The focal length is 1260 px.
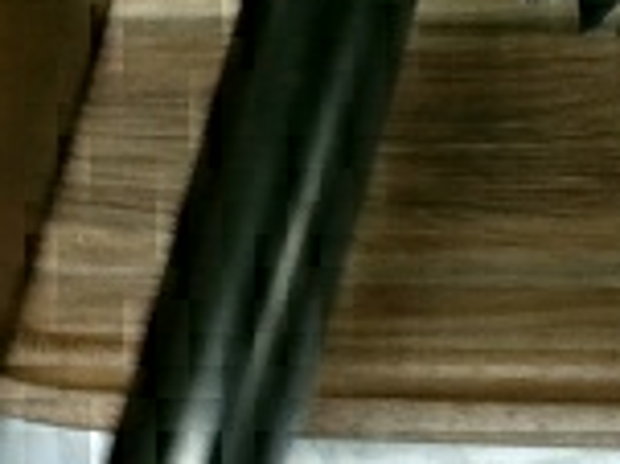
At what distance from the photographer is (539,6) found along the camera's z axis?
218 mm

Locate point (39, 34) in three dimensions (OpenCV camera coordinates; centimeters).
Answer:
(-4.4, -3.2, 20.5)

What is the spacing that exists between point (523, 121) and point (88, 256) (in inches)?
3.12

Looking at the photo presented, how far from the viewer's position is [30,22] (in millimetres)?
201

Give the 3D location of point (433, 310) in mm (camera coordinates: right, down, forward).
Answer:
(21, 13, 215)

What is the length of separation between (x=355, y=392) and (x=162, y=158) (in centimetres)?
5.3

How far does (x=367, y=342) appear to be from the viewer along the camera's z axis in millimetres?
216

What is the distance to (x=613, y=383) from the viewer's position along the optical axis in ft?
0.687

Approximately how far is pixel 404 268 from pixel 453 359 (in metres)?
0.017

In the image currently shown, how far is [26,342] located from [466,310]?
3.01 inches

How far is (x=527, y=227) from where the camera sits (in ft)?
0.702

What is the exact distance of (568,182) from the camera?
214mm

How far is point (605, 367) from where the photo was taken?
210 millimetres

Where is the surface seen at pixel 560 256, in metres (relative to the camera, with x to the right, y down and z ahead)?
(0.042, 0.004, 0.213)

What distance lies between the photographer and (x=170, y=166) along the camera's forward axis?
0.223m

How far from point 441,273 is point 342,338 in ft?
0.066

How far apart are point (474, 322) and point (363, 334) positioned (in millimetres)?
19

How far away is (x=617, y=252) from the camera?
21.1 centimetres
